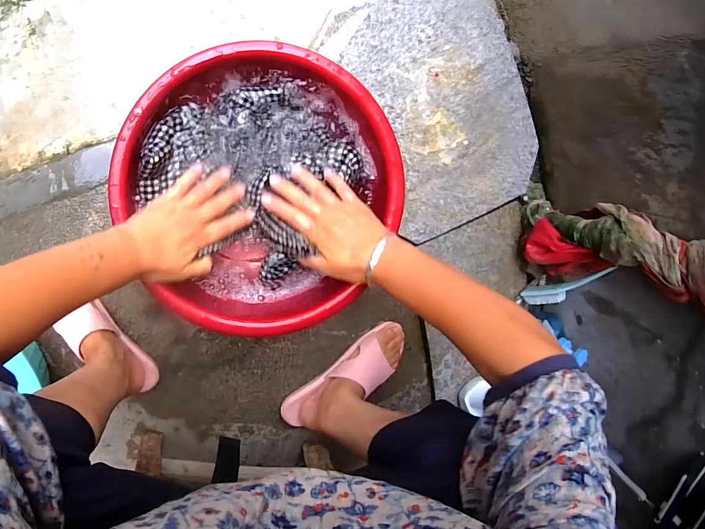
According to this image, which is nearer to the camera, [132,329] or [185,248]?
[185,248]

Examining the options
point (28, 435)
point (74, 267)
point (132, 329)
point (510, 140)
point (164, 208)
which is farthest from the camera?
point (510, 140)

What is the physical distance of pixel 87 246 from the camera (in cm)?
28.8

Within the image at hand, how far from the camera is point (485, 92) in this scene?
2.052ft

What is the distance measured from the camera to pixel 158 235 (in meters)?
0.37

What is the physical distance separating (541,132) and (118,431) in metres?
1.00

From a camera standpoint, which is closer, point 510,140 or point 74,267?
point 74,267

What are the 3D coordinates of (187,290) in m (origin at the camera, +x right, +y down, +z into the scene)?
(-0.220, 0.038, 0.488)

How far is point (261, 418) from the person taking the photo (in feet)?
2.19

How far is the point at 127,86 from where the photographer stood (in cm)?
49.5

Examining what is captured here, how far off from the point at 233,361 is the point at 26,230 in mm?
414

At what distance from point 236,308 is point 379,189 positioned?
0.26 meters

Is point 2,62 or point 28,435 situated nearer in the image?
point 28,435

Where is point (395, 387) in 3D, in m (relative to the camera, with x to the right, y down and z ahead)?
(0.094, 0.239, 0.740)

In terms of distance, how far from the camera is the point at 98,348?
0.46m

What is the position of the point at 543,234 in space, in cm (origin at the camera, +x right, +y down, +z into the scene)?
(35.0, -4.4, 63.7)

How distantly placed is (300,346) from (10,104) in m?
0.68

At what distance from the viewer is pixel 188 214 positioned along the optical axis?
0.41 metres

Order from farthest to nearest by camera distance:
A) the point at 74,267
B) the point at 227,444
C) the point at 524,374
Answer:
the point at 227,444 > the point at 524,374 > the point at 74,267

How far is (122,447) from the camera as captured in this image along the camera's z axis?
1.966 ft

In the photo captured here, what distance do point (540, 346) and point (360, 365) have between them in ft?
1.21

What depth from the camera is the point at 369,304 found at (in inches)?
25.96

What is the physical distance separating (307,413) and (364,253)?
0.34 meters
